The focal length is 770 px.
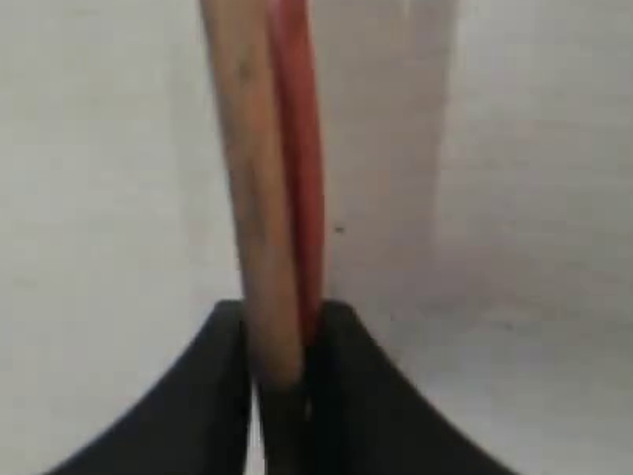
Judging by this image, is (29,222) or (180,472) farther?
(29,222)

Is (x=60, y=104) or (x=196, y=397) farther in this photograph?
(x=60, y=104)

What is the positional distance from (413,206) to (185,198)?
0.04 m

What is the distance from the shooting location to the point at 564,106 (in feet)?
0.31

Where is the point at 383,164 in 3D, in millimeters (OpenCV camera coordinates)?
(9, -10, 105)

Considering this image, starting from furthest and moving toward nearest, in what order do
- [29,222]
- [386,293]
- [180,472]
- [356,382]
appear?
[29,222], [386,293], [356,382], [180,472]

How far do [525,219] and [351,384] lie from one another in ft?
0.10

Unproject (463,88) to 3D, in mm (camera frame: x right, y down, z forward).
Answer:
(18, -19, 97)

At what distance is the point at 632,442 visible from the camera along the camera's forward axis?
0.11 meters

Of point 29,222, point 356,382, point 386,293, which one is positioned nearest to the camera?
point 356,382

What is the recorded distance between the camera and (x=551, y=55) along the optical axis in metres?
0.09

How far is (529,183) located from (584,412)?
0.113 ft

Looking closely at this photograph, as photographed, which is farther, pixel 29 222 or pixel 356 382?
pixel 29 222

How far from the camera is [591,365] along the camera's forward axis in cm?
10.9

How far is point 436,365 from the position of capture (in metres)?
0.12

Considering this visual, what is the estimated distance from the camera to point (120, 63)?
113mm

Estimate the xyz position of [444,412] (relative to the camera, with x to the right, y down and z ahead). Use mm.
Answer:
(19, 26, 121)

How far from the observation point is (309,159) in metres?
0.10

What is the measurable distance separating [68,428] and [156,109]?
0.07m

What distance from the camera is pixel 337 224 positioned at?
0.368ft

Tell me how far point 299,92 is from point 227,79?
0.02m

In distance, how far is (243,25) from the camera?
0.256 feet

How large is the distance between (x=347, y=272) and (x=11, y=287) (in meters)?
0.07
